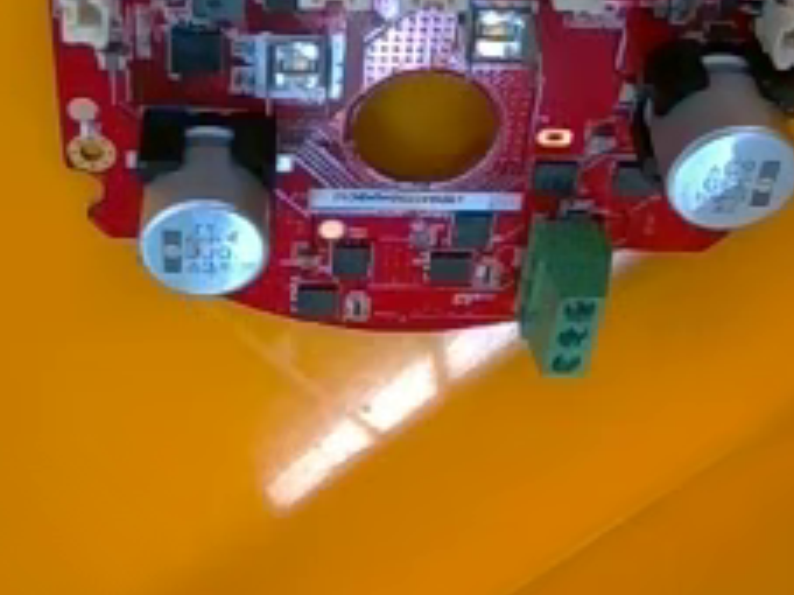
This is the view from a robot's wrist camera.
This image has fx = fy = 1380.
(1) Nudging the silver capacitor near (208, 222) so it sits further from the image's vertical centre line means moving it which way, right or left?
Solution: left
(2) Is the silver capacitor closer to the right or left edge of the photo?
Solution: left
